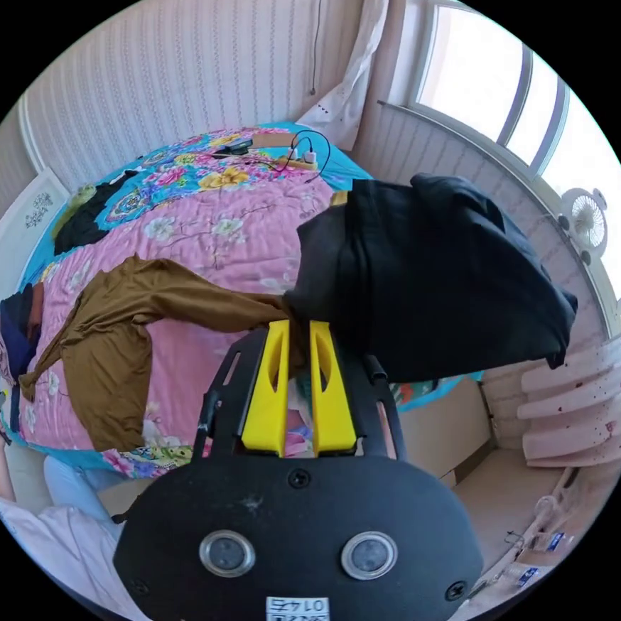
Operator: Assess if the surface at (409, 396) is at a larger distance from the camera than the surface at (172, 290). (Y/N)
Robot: N
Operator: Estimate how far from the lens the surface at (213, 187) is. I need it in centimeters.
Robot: Looks like 59.8 cm.
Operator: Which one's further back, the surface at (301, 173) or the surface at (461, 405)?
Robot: The surface at (461, 405) is farther.
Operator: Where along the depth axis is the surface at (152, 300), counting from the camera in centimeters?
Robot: Estimated at 36.6 cm.
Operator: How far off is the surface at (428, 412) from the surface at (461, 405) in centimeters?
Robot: Straight line: 25.9 cm.
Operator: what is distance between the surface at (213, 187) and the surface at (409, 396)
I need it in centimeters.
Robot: It's about 82.4 cm.
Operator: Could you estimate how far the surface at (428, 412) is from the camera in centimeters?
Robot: Looks like 84.9 cm.
